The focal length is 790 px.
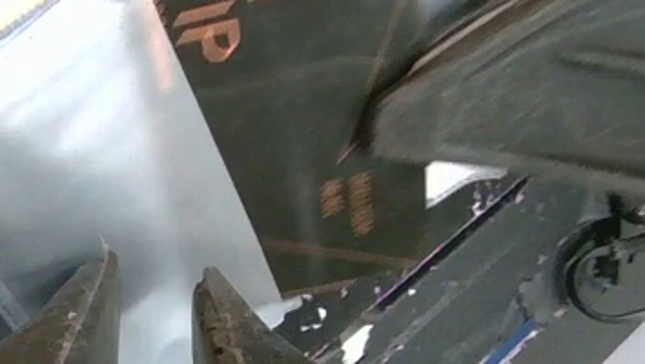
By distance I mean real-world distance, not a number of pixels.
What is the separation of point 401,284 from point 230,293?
12.8 centimetres

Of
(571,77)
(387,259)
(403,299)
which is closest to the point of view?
(571,77)

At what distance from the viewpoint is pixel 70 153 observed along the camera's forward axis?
13.5cm

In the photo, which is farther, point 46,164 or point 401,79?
point 401,79

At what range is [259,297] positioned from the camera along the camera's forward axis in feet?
0.58

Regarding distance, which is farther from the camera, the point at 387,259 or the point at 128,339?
the point at 387,259

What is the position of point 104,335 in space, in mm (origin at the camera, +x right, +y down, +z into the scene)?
(-38, 27, 133)

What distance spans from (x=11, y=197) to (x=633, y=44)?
11.3cm

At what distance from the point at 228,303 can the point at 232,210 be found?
41 mm

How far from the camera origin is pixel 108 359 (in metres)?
0.14

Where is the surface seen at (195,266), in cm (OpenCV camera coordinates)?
(-2.6, 1.7, 16.1)

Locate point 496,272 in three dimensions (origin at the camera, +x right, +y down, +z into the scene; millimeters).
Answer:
(58, 31, 286)

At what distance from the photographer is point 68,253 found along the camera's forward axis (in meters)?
0.14

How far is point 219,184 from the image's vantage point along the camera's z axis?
0.512 ft

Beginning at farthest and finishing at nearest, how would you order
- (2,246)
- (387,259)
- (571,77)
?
(387,259) > (571,77) > (2,246)

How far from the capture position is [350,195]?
0.17m

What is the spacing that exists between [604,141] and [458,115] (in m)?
0.03

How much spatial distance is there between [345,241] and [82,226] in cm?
5.9

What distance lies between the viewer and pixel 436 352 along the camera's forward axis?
0.911 ft

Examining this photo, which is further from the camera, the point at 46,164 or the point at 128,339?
the point at 128,339

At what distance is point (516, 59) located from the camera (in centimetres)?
15.2

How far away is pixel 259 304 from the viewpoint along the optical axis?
6.97 inches

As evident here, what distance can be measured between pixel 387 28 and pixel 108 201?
0.201 feet
